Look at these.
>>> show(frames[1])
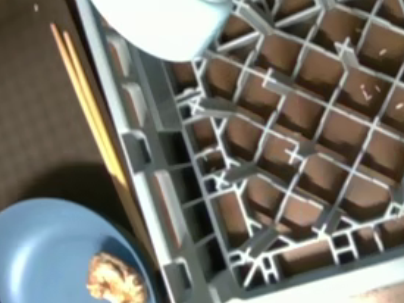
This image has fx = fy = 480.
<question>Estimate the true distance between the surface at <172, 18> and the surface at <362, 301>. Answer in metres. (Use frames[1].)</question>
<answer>0.265 m</answer>
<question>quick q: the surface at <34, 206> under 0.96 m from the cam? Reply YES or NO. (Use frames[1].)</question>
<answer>YES</answer>
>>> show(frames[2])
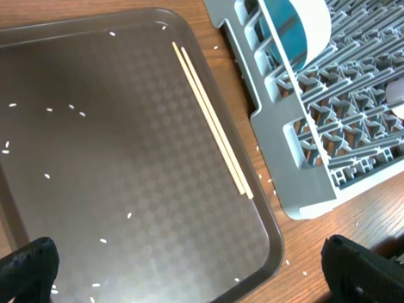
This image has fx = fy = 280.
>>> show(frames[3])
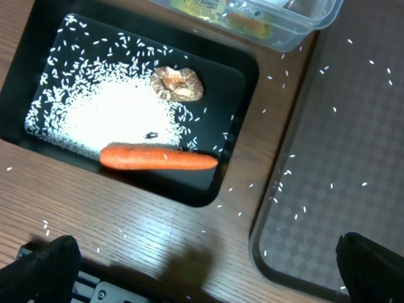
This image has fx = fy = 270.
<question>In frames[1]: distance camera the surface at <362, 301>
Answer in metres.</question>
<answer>0.380 m</answer>
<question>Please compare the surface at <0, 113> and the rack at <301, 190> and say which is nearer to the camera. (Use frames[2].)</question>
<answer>The surface at <0, 113></answer>
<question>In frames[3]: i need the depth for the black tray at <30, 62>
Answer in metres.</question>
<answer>0.340 m</answer>
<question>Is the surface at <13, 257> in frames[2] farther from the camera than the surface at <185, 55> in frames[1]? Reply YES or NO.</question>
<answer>NO</answer>
